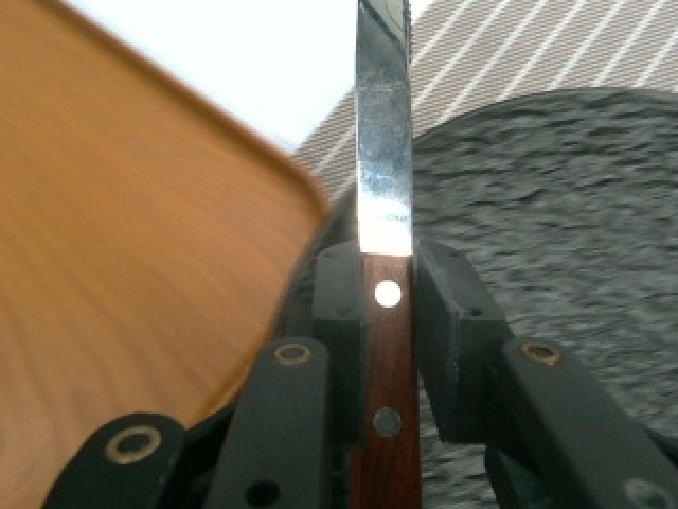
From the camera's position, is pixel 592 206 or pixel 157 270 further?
pixel 157 270

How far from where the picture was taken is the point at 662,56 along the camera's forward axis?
17.8 centimetres

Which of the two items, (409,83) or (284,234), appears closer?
(409,83)

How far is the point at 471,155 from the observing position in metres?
0.150

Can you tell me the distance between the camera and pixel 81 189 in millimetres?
183

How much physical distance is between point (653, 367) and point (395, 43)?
0.118m

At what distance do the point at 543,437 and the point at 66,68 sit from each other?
0.231m

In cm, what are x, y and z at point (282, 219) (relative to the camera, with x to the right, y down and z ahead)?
(-2.1, -1.3, 17.0)

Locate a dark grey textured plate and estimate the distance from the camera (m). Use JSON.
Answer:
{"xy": [615, 213], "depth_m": 0.146}

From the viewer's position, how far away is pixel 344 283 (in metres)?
0.086

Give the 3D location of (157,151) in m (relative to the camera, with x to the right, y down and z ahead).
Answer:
(-0.072, -0.041, 0.185)

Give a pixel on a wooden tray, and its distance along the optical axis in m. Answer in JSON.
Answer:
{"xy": [56, 264], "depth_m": 0.174}

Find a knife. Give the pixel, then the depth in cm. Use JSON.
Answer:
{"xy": [384, 160], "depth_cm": 9.7}

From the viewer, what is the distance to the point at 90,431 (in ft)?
0.506

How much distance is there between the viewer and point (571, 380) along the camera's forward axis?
6.3 centimetres

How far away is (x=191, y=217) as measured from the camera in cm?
17.4

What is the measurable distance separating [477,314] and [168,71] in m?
0.179

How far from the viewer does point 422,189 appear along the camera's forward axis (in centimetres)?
14.8

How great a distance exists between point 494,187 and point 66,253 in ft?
0.517

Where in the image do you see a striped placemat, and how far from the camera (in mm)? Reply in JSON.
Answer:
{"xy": [551, 41], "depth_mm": 185}

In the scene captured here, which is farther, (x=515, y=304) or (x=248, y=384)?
(x=515, y=304)
